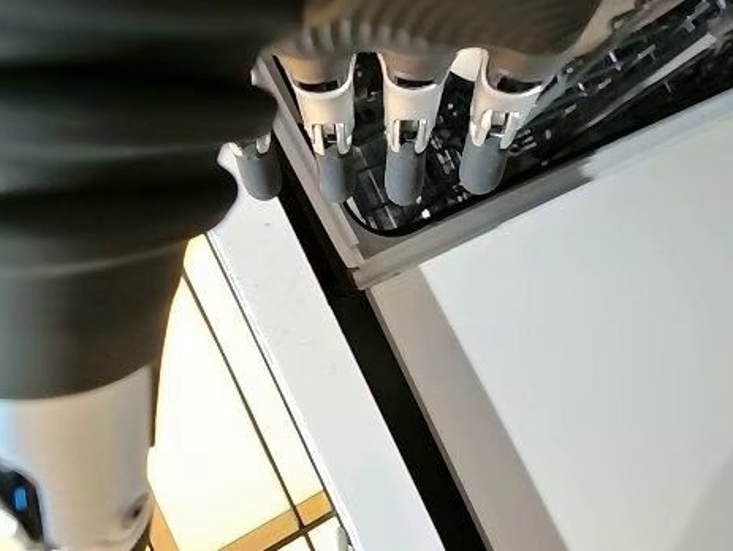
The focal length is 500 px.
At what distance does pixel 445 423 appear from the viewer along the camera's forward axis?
26.3 centimetres

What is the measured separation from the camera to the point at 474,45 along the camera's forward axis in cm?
8.2

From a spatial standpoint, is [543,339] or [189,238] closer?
[189,238]

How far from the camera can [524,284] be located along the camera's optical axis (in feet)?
0.96

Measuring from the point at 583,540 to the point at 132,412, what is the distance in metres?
0.29

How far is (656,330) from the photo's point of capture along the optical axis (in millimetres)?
311

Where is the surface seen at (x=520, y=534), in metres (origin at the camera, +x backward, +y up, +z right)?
(-0.266, -0.140, 0.083)

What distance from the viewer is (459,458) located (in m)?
0.26

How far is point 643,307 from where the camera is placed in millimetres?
311

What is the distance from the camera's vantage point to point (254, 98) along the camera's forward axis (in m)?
0.06

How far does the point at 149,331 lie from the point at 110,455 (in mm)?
22

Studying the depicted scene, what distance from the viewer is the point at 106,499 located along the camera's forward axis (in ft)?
0.24

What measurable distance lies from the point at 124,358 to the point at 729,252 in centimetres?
37.5

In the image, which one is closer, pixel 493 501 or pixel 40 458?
pixel 40 458

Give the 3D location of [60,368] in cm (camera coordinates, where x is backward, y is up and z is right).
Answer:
(-5.8, -1.1, -3.7)

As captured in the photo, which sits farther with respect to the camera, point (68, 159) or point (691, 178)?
point (691, 178)

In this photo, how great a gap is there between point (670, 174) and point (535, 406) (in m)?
0.17

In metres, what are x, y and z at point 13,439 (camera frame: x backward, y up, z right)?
(-0.062, -0.021, -0.046)

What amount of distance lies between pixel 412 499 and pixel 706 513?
7.52 inches

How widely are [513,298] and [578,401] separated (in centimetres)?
6.9

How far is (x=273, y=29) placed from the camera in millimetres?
59
